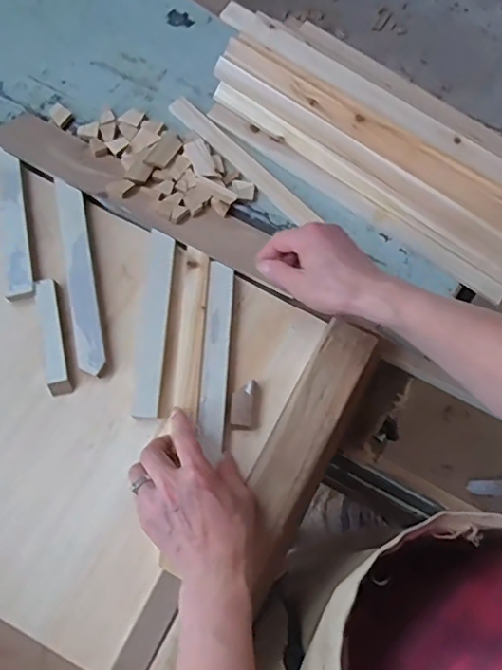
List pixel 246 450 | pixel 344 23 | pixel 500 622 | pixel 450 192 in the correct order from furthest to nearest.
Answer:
pixel 344 23 → pixel 450 192 → pixel 246 450 → pixel 500 622

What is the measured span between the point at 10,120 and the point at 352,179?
46.3 centimetres

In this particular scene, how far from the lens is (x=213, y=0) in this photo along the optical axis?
2.586 ft

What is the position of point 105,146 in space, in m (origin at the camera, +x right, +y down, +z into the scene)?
(-0.192, -0.249, 0.710)

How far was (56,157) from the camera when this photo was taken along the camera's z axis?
0.68 meters

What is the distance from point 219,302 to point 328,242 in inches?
6.23

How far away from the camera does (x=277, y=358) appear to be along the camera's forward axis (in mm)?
619

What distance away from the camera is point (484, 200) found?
0.66m

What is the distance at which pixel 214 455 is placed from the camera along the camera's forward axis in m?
0.56

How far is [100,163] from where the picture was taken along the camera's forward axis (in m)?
0.69

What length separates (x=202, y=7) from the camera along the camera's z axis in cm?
79.0

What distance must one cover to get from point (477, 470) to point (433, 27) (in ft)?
5.02

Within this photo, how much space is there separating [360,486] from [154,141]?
0.54 meters

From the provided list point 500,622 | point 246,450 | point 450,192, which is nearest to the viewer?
point 500,622

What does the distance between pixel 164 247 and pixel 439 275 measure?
0.35 meters

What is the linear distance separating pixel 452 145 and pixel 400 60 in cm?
146.5

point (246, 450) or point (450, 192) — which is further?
point (450, 192)

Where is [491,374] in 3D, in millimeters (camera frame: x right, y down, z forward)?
(204, 34, 458)

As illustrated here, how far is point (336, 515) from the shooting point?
1362mm

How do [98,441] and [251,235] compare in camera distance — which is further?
[251,235]

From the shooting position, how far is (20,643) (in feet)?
1.79

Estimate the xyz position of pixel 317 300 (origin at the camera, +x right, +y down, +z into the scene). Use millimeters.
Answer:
(63, -33, 508)

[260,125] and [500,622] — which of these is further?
[260,125]
